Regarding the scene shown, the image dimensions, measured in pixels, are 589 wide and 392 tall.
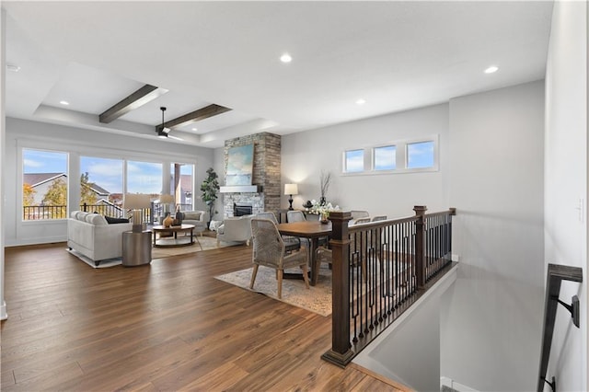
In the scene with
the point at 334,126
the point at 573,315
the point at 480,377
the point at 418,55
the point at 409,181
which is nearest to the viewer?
the point at 573,315

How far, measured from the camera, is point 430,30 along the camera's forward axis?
2646 mm

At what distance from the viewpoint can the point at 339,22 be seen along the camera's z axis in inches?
99.7

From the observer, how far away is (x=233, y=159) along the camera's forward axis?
8.13 meters

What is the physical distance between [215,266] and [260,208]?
9.74 ft

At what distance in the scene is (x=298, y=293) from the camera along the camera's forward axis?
339 cm

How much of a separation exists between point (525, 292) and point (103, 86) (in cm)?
744

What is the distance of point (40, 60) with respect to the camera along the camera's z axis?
3.42 meters

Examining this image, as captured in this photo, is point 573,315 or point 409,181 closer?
point 573,315

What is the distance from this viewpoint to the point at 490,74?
3.62 m

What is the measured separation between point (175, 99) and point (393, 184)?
15.5 feet

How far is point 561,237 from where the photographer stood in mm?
1957

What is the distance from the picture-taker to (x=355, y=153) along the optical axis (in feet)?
20.2

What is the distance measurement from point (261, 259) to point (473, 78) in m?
3.74

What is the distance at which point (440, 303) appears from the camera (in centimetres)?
449

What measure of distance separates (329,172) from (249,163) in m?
2.37

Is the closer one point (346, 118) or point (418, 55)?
point (418, 55)

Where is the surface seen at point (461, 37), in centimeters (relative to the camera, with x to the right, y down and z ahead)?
(167, -159, 276)

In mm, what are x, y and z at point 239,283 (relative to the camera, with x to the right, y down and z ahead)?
(-738, 1185, 3713)

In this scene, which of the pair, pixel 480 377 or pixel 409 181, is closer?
pixel 480 377

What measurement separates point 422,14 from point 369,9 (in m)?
0.48

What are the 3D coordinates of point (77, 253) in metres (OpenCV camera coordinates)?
(-4.29, 1.14, 5.45)

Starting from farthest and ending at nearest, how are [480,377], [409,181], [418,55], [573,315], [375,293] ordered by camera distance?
[409,181] → [480,377] → [418,55] → [375,293] → [573,315]
